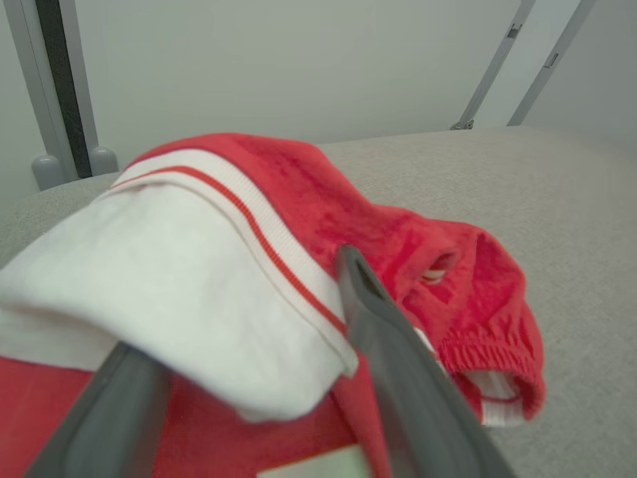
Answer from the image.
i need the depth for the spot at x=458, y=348 15.5 cm.
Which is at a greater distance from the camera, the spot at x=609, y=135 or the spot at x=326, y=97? The spot at x=609, y=135.
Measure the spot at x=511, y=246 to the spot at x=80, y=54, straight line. 54.3 cm.
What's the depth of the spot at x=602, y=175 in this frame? 49.3 cm.
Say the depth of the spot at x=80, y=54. 38.2 cm.
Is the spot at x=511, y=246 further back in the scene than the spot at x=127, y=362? Yes.
